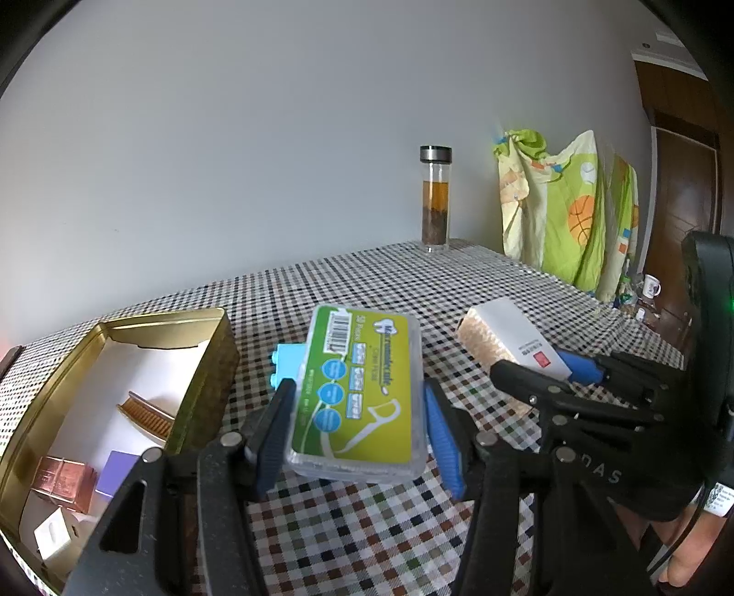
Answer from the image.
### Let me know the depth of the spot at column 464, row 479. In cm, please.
I'd estimate 6 cm.

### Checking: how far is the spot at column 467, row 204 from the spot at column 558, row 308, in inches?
roughly 15 in

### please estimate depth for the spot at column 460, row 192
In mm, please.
I'd say 593 mm.

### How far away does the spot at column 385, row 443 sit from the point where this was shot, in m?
That's 0.09 m.

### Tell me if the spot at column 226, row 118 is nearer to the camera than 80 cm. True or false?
true

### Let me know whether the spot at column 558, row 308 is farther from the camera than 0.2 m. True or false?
true

